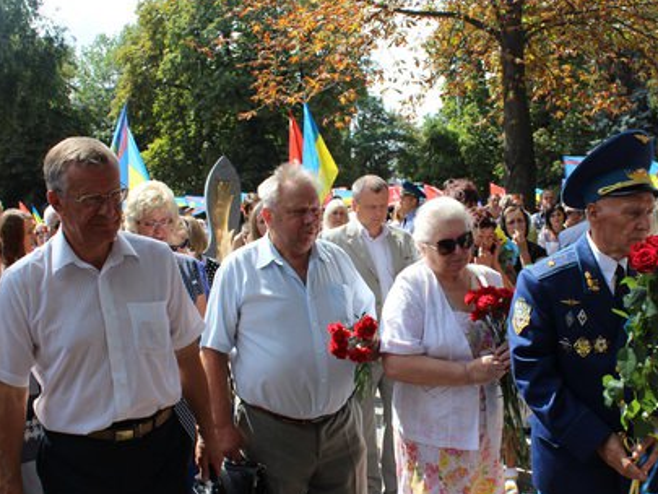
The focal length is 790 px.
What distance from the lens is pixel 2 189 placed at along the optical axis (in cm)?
4496

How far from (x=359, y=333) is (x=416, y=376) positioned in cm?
33

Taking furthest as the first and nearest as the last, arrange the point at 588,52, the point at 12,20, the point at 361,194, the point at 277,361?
the point at 12,20 → the point at 588,52 → the point at 361,194 → the point at 277,361

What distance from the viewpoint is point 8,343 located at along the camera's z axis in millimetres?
2923

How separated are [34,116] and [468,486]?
80.7 feet

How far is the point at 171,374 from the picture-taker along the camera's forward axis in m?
3.14

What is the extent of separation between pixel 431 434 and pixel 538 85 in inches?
443

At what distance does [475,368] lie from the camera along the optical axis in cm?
350

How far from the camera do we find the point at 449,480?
3623mm

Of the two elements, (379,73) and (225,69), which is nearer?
(379,73)

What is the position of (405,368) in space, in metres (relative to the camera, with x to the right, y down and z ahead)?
(0.35, 0.55, 3.58)

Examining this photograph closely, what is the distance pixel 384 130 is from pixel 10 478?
6274 cm

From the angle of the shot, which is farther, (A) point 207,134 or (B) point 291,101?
(A) point 207,134

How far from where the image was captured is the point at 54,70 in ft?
84.3

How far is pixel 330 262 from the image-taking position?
3781mm

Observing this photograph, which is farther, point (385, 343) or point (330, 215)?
point (330, 215)

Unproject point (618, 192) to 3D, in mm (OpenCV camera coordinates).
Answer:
(1084, -205, 2901)

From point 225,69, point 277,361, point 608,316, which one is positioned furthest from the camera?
point 225,69

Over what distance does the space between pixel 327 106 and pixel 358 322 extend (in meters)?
30.5

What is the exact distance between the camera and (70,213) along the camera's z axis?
2.92 m

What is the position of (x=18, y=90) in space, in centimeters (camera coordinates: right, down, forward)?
(-924, -467, 2460)

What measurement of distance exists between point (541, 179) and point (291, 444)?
36.8 metres

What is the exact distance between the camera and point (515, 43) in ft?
38.6
